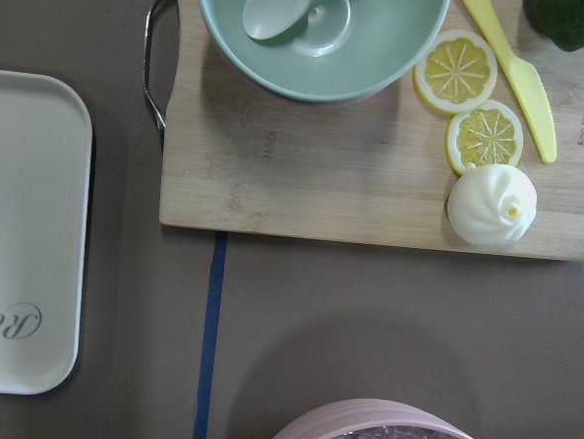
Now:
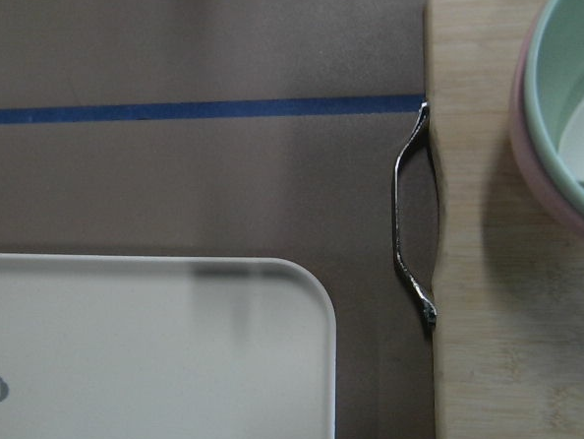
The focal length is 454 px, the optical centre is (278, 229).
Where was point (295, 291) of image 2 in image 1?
[64, 105]
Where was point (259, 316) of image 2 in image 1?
[33, 121]
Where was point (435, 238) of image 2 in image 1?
[174, 76]
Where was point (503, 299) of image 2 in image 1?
[210, 122]
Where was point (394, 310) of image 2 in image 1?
[139, 126]
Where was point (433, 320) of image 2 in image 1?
[162, 133]
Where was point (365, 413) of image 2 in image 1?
[112, 198]
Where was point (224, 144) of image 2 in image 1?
out of view
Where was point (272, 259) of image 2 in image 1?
[46, 76]
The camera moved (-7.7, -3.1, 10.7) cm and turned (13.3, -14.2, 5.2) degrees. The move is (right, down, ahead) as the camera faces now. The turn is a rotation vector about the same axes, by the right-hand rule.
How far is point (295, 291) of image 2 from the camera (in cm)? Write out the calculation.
Same point in image 1: (64, 105)
Lens distortion: small
Corrected for the turn = (64, 105) rotated by (-13.3, 14.2, -5.2) degrees = (189, 232)
Parallax in x = 189 - 295 = -106 px
Pixels from centre = 189 - 278 = -89 px
Depth = (focal length * move right - pixels from centre * move ahead) / parallax = (454 * (-7.7) - (-89) * 10.7) / (-106) = (-3495.8 - (-952.3)) / (-106) = -2543.5 / (-106) = 24.0 cm
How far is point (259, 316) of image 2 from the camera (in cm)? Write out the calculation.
Same point in image 1: (33, 121)
Lens distortion: small
Corrected for the turn = (33, 121) rotated by (-13.3, 14.2, -5.2) degrees = (164, 249)
Parallax in x = 164 - 259 = -95 px
Pixels from centre = 164 - 278 = -114 px
Depth = (focal length * move right - pixels from centre * move ahead) / parallax = (454 * (-7.7) - (-114) * 10.7) / (-95) = (-3495.8 - (-1219.8)) / (-95) = -2276 / (-95) = 24.0 cm
